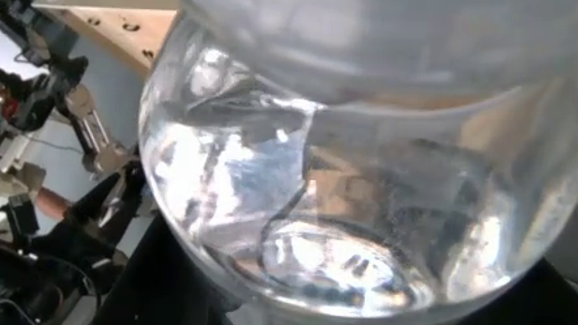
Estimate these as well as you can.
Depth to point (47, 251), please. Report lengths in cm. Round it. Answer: About 52 cm from the camera.
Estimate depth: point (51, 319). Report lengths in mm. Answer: I'd say 510 mm.
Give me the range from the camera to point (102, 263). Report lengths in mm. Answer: Point (102, 263) sits about 553 mm away.
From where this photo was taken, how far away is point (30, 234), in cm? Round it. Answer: It's roughly 52 cm from the lens.
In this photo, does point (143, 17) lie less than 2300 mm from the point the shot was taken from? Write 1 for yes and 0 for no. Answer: 1
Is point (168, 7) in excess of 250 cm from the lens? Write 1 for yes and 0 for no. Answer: 0
